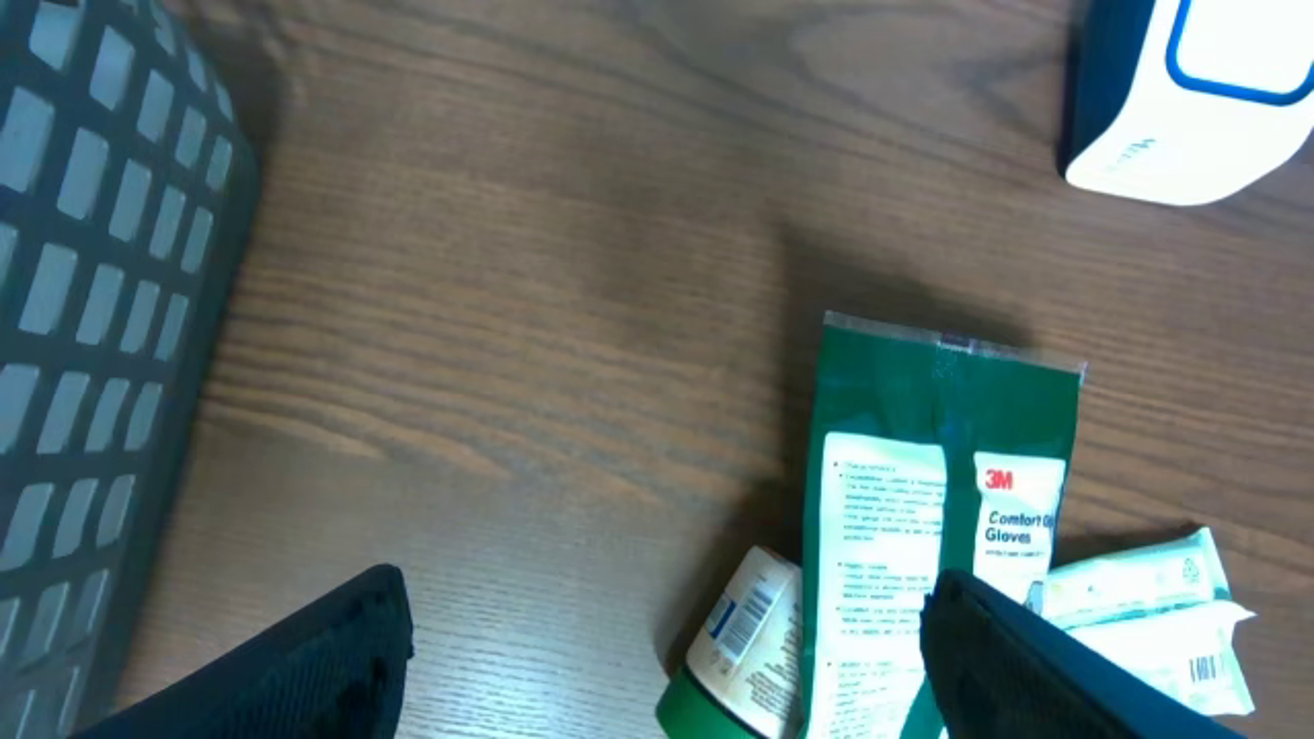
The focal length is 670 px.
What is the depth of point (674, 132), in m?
0.34
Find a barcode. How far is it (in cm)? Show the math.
Location: (750, 614)
Edge pixels: (729, 651), (763, 590)
Apparent span = sqrt((763 - 729)^2 + (651 - 590)^2) = 70 px
Actual span: about 2.7 cm
Distance from the camera = focal length * actual span / apparent span = 670 * 2.7 / 70 = 25.8 cm
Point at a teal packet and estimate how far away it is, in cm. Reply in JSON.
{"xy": [941, 409], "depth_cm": 26.0}
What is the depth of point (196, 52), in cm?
25.0
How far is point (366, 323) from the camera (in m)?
0.32
